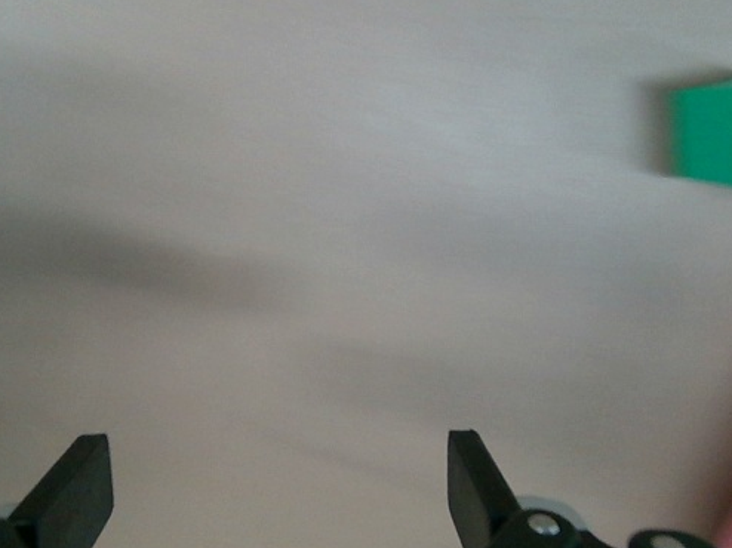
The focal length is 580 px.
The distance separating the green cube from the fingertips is 25.3 centimeters.
